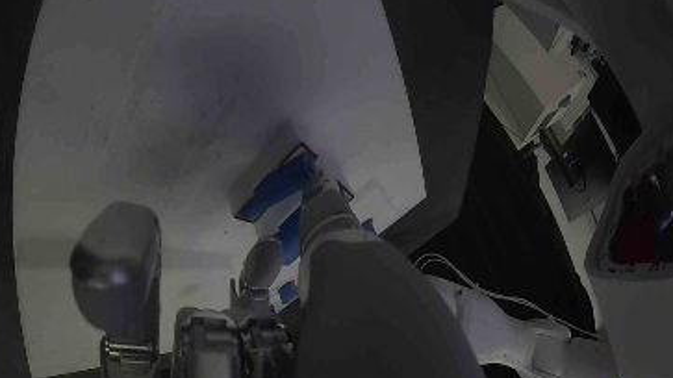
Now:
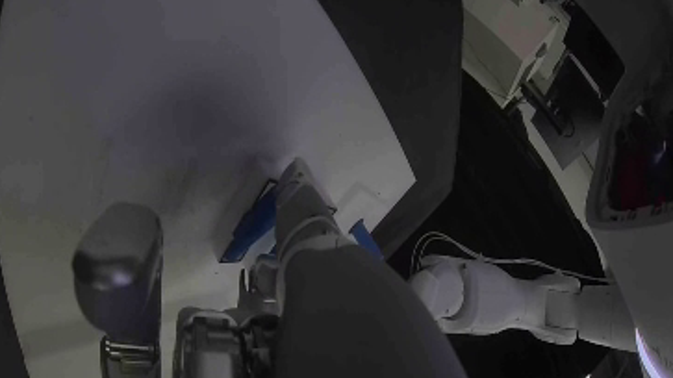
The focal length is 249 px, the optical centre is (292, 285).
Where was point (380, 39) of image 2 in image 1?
[420, 45]
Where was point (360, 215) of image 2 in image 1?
[371, 214]
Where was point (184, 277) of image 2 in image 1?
[195, 228]
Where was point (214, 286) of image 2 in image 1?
[223, 245]
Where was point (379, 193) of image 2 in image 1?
[391, 197]
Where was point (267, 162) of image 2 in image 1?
[299, 128]
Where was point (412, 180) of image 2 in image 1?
[423, 195]
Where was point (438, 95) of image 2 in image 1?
[462, 116]
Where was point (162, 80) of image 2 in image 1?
[218, 18]
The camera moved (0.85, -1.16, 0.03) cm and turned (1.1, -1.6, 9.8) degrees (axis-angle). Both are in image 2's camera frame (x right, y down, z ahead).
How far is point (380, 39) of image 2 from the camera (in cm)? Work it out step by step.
Match in image 1: (420, 45)
Lens distortion: too large to triangulate
Depth by eye ≈ 11.2 cm
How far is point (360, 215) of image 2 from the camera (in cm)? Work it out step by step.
Match in image 1: (371, 214)
Lens distortion: too large to triangulate
Depth by eye ≈ 27.0 cm
